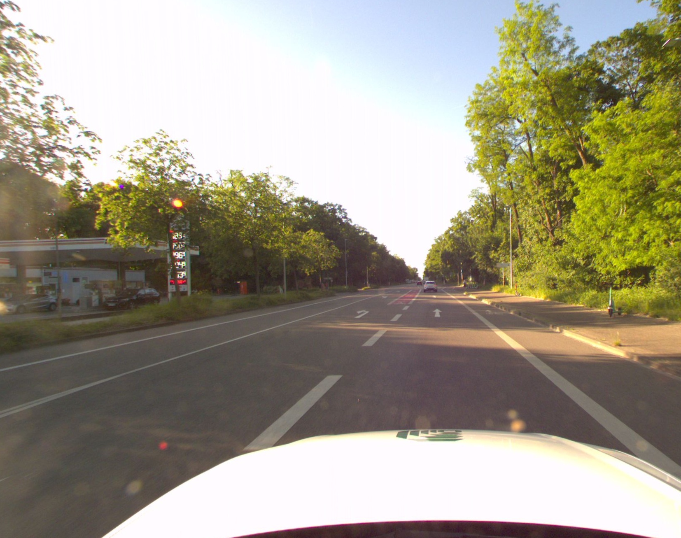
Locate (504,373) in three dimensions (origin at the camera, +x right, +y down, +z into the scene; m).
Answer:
(2.69, 1.69, 6.06)

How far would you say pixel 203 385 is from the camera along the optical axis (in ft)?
21.5

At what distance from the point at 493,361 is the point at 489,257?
44.4 m

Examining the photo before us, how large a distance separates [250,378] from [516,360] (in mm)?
4733

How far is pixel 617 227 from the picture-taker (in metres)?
15.0

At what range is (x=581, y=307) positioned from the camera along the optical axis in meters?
16.3

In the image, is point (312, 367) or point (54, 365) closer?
point (312, 367)

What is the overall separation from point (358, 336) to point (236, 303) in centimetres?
1805

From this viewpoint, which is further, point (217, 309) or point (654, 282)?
point (217, 309)

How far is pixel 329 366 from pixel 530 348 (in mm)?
4469

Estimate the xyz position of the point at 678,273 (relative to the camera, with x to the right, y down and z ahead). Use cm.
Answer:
(1148, 14, 1154)

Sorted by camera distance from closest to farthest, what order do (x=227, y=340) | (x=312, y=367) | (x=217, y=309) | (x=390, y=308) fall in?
(x=312, y=367), (x=227, y=340), (x=390, y=308), (x=217, y=309)

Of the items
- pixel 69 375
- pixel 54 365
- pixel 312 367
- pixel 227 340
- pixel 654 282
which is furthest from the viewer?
pixel 654 282

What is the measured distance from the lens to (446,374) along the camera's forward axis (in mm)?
6354

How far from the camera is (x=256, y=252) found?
1360 inches

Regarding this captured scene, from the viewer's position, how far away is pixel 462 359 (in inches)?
290

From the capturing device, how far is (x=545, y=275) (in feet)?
89.6

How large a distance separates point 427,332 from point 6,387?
8729 millimetres

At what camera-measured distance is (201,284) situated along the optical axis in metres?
72.5

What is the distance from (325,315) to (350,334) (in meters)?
6.99

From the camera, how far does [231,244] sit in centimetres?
3287

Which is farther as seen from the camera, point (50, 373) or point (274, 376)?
point (50, 373)

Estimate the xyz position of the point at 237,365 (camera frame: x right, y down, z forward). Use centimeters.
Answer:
(-183, 181, 808)
